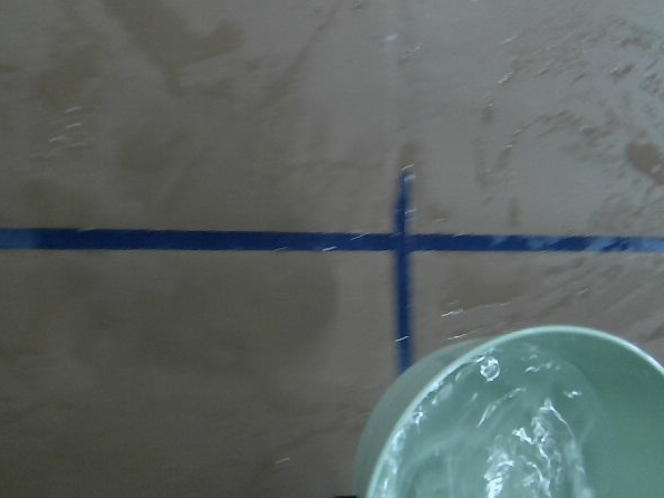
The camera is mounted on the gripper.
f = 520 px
When the spot at pixel <574, 276> and the spot at pixel <280, 399> are compared by camera distance, the farther is the spot at pixel <574, 276>.
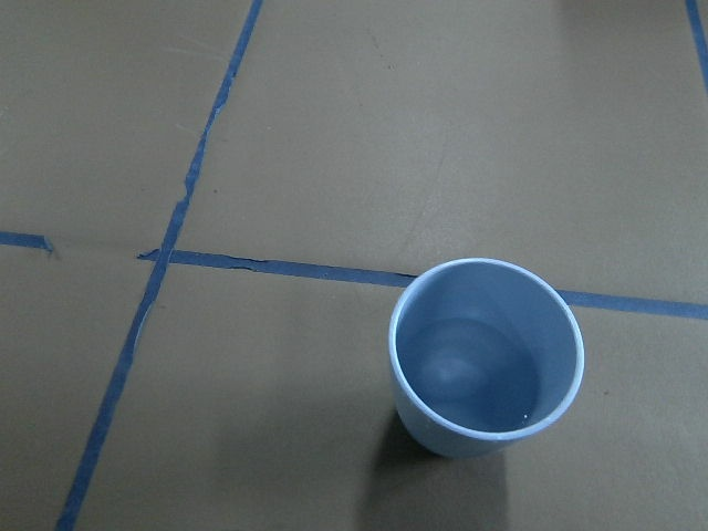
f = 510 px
When the spot at pixel <38, 447> and the spot at pixel <114, 179> are compared by camera distance, the farther is the spot at pixel <114, 179>.
